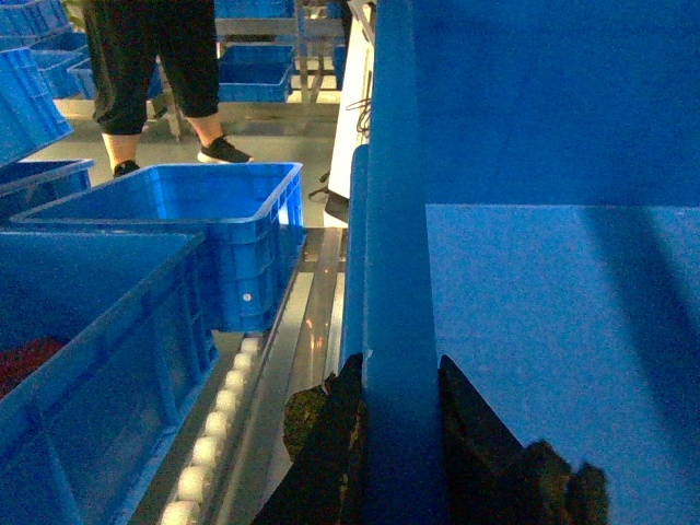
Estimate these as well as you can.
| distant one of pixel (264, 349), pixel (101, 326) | Pixel (264, 349). |
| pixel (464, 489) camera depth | 3 in. |
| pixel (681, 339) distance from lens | 10 in. |
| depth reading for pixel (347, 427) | 3 in. |
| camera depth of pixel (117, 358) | 13 in. |
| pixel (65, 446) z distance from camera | 11 in. |
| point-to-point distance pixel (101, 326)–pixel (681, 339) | 15 in. |
